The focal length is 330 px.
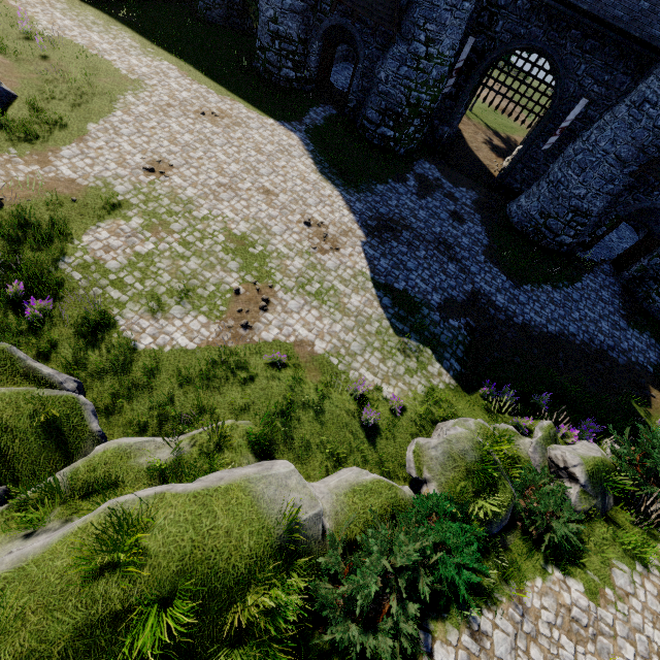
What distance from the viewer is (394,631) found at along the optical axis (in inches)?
230

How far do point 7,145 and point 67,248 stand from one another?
5725 millimetres

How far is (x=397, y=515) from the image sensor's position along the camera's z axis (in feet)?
23.7

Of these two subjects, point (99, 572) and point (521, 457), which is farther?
point (521, 457)

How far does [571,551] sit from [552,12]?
2321 centimetres

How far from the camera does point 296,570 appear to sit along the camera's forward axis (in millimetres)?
5699

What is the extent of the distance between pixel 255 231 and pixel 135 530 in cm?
1135

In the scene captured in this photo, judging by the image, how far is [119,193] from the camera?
12844 mm

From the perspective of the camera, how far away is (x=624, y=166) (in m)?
16.0

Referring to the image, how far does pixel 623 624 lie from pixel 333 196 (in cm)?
1718

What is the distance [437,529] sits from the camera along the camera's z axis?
6.75 m

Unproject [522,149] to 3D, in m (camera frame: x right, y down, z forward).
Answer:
(12.07, -11.35, 20.70)

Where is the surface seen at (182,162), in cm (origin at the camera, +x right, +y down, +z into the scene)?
(-659, -747, 1470)

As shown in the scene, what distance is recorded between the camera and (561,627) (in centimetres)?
702

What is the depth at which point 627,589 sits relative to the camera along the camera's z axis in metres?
7.80

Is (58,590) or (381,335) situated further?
(381,335)

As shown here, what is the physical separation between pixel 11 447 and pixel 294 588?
6.33 m

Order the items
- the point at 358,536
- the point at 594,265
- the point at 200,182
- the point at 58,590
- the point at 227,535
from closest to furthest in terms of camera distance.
the point at 58,590
the point at 227,535
the point at 358,536
the point at 200,182
the point at 594,265

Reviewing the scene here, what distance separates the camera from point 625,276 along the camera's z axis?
1953cm

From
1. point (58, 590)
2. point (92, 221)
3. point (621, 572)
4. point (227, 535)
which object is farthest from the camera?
point (92, 221)

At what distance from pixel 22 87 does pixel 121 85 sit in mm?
4018

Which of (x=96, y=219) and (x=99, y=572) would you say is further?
(x=96, y=219)

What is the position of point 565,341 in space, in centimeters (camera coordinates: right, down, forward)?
(1115, 56, 1562)
